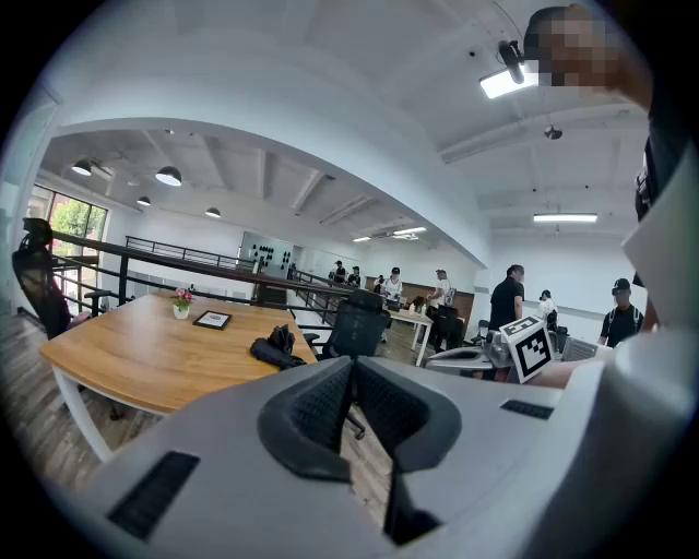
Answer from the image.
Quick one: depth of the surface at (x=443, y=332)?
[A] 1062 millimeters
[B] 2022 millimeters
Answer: [B] 2022 millimeters
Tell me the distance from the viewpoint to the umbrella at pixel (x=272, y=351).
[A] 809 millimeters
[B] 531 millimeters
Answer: [B] 531 millimeters
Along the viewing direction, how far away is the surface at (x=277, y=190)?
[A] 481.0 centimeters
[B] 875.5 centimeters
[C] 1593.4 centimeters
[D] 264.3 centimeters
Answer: [A] 481.0 centimeters
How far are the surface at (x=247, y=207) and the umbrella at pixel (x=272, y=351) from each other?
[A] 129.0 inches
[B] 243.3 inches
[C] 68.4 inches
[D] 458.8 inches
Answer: [B] 243.3 inches
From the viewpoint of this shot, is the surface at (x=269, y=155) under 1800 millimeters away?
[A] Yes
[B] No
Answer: [B] No
